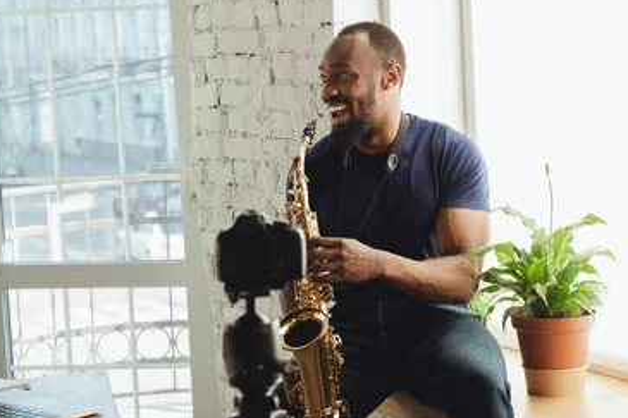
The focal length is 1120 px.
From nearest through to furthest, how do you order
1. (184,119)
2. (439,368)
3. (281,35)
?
(439,368), (281,35), (184,119)

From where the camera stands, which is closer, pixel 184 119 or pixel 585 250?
pixel 585 250

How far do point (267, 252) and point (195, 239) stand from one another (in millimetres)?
2692

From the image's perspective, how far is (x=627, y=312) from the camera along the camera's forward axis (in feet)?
9.50

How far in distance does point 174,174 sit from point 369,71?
1371mm

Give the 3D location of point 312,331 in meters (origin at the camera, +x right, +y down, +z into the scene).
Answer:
(0.00, 0.29, 2.63)

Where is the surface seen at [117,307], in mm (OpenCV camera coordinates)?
(-730, 366, 4219)

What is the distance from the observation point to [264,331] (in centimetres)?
139

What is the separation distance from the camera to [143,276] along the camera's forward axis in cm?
414

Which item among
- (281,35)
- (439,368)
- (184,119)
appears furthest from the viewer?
(184,119)

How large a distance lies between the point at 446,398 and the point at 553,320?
1.11 feet

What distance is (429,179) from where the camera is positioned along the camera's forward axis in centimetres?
289

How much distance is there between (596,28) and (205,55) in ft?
4.48

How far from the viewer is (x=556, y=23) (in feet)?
9.98

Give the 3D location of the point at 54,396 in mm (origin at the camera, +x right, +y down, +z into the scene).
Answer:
(-583, 422, 2555)

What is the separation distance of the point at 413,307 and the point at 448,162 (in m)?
0.38

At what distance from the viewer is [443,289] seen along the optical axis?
2761 millimetres

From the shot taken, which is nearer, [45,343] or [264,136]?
[264,136]

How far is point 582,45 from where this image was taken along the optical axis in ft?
9.74

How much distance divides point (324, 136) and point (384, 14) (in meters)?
0.46

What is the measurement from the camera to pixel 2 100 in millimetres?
4237

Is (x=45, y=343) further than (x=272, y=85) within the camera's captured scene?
Yes

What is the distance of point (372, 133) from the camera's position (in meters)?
2.95
